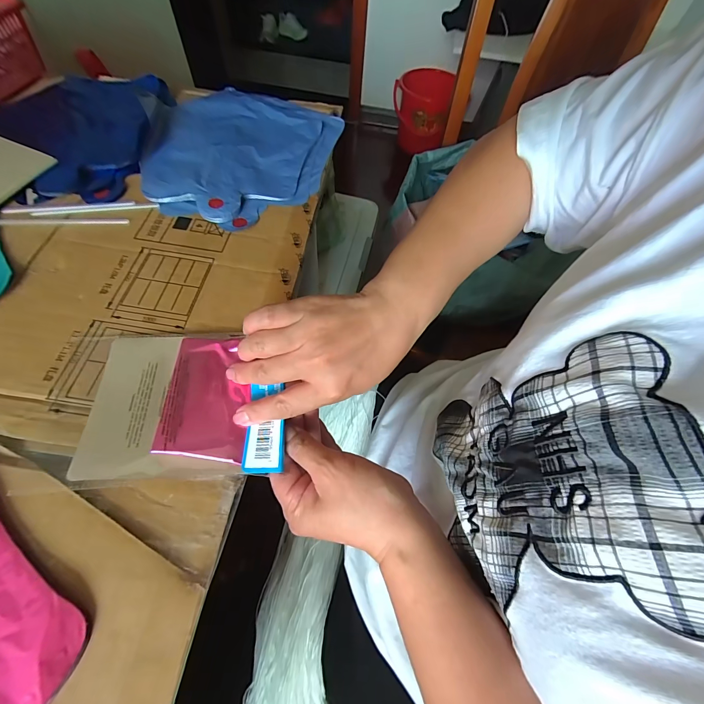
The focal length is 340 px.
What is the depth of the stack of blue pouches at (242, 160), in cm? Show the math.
Edge pixels: (141, 157), (331, 157)
Actual size ~ 23.4 cm
Apparent size = 331 - 141 = 190 px
Depth = focal length * actual size / apparent size = 340 * 23.4 / 190 = 41.9 cm
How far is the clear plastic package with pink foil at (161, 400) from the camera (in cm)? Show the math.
Edge pixels: (69, 467), (283, 465)
Actual size ~ 16.8 cm
Apparent size = sqrt((283 - 69)**2 + (467 - 465)**2) = 214 px
Depth = focal length * actual size / apparent size = 340 * 16.8 / 214 = 26.7 cm
